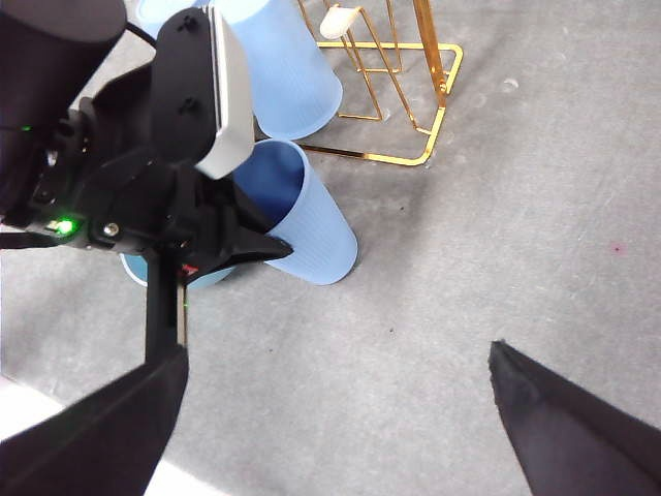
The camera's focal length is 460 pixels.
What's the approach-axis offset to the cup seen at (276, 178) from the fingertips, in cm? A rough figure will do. roughly 21 centimetres
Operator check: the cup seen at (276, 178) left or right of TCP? left
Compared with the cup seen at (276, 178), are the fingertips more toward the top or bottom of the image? bottom
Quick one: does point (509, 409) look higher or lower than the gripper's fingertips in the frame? lower
